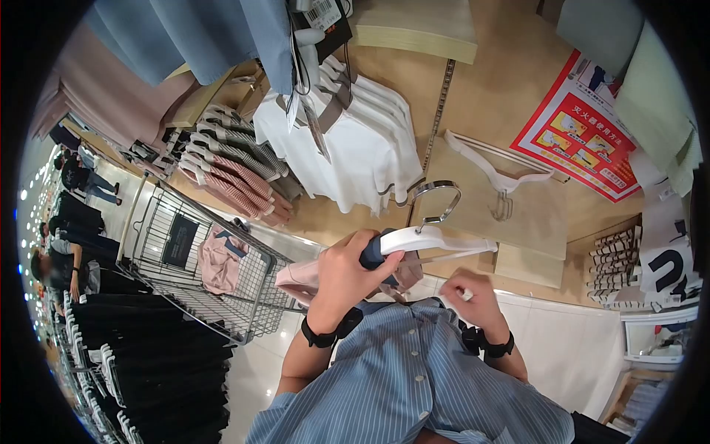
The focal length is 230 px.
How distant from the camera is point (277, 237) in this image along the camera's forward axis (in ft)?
5.34

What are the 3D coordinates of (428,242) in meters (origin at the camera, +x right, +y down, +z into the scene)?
(0.090, 0.030, 0.307)

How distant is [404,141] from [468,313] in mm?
457

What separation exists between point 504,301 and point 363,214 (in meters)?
1.16

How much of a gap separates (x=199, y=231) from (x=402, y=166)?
1120 millimetres

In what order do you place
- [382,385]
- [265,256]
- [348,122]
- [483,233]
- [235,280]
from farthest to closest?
1. [235,280]
2. [265,256]
3. [483,233]
4. [348,122]
5. [382,385]

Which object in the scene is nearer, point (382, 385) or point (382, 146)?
point (382, 385)

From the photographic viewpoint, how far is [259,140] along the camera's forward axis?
72.2 centimetres

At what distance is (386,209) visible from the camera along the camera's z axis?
1.22 metres

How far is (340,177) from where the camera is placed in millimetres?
827

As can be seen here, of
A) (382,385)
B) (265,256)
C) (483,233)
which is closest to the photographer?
(382,385)

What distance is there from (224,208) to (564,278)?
9.000 ft

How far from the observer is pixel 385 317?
0.52 m

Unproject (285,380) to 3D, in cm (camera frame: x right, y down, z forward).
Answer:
(-13.9, 28.3, 31.2)

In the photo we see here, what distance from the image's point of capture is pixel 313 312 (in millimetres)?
303

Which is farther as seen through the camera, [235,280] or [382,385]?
[235,280]

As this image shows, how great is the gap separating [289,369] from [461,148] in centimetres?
76.7

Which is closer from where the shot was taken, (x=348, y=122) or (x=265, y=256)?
(x=348, y=122)

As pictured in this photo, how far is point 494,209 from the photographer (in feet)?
2.09

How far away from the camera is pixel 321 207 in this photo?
1518mm

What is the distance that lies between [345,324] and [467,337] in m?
0.23

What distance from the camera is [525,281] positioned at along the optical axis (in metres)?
1.16

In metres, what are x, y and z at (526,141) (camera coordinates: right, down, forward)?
(0.549, -0.268, 0.589)
